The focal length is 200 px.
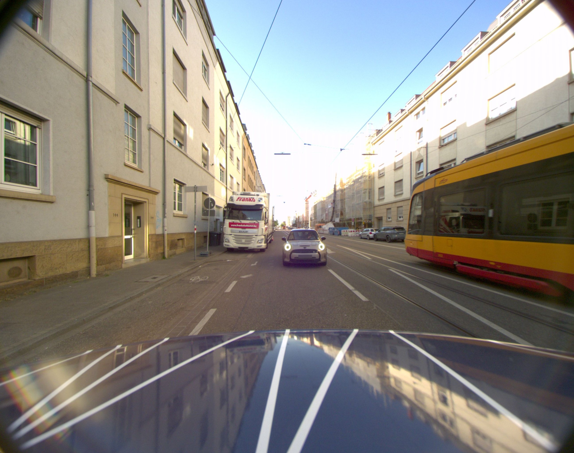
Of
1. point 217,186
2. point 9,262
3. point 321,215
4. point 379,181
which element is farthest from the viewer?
point 321,215

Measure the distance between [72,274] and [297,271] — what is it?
249 inches

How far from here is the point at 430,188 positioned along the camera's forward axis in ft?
22.7

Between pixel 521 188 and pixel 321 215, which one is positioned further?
pixel 321 215

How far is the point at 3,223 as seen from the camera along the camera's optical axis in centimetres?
385

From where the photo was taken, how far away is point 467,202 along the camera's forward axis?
5.87 meters

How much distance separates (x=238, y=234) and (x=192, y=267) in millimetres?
3913

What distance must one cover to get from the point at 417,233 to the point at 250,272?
6539mm

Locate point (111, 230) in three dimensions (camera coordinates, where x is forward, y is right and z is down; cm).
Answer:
(633, -554, 4)

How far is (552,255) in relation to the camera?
144 inches

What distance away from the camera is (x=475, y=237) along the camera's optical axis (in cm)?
537

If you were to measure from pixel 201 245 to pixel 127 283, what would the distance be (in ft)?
26.6

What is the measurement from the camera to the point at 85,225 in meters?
5.39

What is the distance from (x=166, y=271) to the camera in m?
7.23

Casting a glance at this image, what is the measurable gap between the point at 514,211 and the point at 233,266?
851 cm

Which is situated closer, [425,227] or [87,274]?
[87,274]

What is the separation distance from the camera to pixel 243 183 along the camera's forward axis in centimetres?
2934

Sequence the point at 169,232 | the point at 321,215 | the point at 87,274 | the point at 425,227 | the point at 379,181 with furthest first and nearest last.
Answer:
the point at 321,215
the point at 379,181
the point at 169,232
the point at 425,227
the point at 87,274

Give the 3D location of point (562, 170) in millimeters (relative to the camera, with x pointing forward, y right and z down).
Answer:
(3582, 4877, -1031)

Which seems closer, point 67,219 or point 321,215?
point 67,219

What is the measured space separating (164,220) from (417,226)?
10654mm

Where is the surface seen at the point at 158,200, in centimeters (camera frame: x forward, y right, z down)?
(877, -566, -122)

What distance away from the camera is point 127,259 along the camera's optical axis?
25.3 feet
